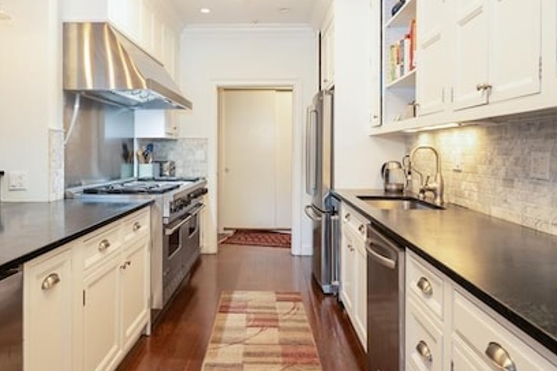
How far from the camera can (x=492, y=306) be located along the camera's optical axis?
40.2 inches

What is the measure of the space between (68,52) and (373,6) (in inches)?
94.0

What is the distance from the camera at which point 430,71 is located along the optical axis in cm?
218

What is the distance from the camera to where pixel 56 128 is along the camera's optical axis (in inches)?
99.9

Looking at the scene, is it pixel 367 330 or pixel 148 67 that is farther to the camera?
pixel 148 67

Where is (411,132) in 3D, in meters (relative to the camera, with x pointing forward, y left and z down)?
(3.16, -1.02, -0.42)

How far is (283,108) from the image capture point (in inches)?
259

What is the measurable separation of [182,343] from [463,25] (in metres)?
2.42

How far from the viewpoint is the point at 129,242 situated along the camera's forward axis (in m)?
2.31

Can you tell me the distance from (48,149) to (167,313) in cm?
151

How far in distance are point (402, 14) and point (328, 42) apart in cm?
123

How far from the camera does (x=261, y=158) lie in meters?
6.65

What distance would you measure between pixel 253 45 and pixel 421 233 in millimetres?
3689

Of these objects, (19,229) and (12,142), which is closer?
(19,229)

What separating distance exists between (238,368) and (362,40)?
2.69m

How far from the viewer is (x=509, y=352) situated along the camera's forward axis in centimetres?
99

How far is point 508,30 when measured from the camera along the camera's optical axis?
1455mm

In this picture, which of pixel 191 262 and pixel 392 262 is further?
pixel 191 262

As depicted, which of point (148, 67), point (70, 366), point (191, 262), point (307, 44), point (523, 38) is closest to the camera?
point (523, 38)

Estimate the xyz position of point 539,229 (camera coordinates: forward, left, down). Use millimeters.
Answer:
(1797, -1090, 178)

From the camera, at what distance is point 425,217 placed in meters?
2.11

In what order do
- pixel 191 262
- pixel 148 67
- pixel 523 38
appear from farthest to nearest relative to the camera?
pixel 191 262 > pixel 148 67 > pixel 523 38

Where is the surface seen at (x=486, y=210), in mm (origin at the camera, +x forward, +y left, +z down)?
(2234, -1093, 124)
